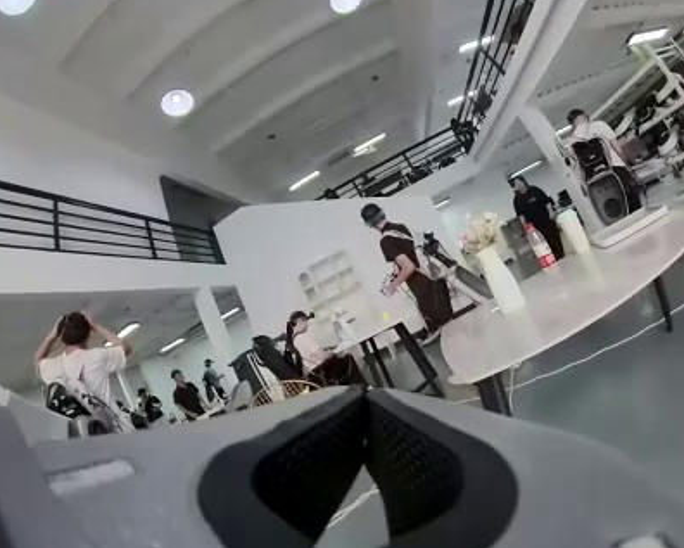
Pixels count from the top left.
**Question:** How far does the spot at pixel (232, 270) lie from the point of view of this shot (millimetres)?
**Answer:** 5141

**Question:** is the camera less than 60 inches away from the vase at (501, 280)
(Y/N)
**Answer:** Y

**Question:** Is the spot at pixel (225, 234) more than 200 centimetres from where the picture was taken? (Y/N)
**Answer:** Y

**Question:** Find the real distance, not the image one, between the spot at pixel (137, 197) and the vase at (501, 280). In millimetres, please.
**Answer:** 5468

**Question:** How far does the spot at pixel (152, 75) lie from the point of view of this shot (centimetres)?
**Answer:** 378.5

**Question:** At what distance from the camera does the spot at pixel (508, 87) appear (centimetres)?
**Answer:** 290.5

